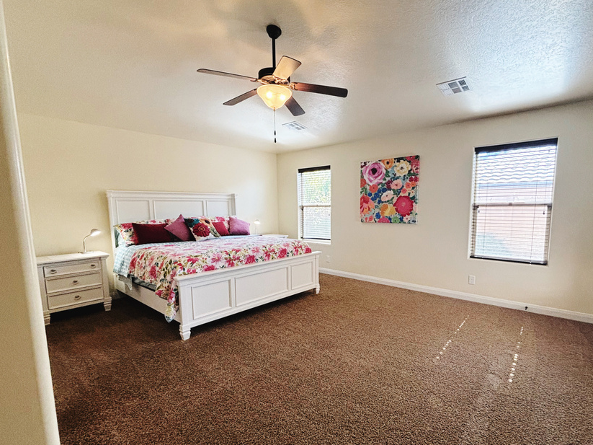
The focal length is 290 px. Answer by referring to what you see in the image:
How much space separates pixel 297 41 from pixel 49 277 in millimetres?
3487

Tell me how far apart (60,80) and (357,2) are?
271 cm

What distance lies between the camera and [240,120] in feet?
13.1

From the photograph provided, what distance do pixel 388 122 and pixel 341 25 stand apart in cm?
212

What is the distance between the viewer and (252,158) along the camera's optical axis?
5838 millimetres

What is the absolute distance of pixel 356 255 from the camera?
16.4 ft

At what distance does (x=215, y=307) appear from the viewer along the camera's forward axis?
121 inches

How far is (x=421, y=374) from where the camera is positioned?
205cm

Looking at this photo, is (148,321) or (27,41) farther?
(148,321)

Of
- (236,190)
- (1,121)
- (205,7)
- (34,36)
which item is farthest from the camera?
(236,190)

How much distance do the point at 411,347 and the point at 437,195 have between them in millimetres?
2328

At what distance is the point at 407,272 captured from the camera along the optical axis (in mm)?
4295

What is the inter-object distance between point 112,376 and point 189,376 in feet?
1.94

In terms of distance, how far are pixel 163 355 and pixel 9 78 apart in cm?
250

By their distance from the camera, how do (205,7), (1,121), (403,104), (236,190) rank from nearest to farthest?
(1,121) < (205,7) < (403,104) < (236,190)

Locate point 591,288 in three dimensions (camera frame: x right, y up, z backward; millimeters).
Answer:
(3226, -724, -2775)

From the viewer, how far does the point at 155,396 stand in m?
2.00

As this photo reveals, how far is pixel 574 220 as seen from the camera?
2.87 meters

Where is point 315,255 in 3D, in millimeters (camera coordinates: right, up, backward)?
(296, -493, -4098)

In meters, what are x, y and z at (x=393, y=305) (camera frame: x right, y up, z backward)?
(1.29, -1.09, -3.56)

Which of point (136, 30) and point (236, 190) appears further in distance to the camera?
point (236, 190)

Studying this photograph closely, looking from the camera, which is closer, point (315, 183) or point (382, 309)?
point (382, 309)

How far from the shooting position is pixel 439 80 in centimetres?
261
